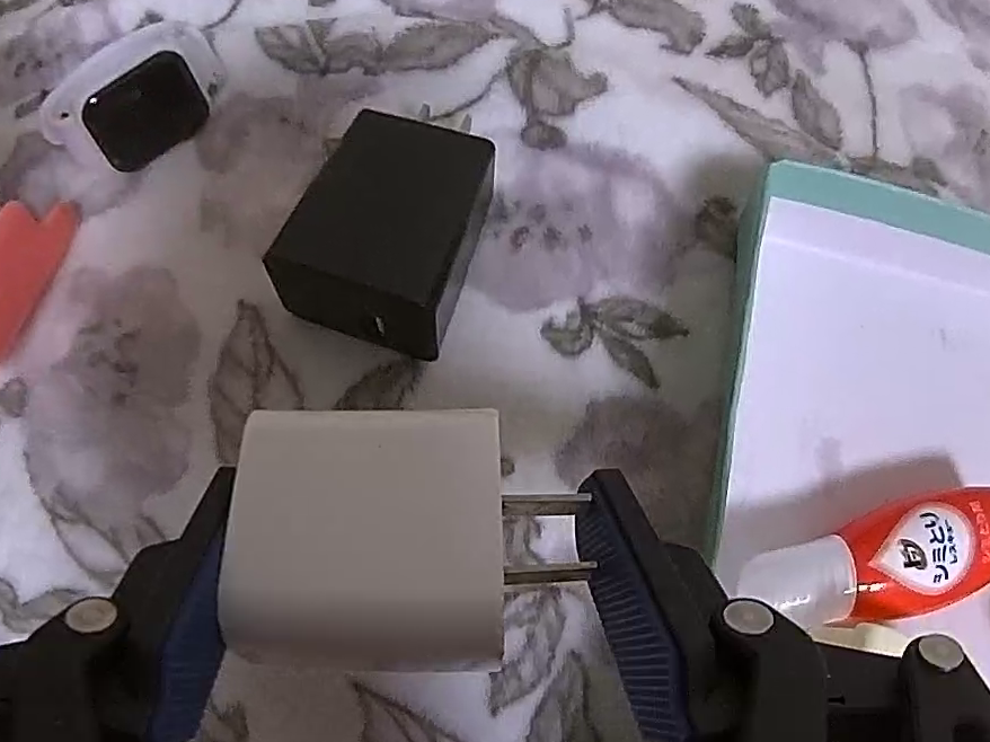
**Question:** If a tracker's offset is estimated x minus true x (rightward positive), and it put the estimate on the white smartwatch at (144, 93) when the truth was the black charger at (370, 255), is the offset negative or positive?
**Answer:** negative

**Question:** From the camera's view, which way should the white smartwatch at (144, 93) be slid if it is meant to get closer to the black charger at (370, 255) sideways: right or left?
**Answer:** right

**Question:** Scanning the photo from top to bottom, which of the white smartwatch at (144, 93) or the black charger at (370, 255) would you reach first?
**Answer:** the white smartwatch

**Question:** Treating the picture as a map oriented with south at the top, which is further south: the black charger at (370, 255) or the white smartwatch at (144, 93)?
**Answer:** the white smartwatch

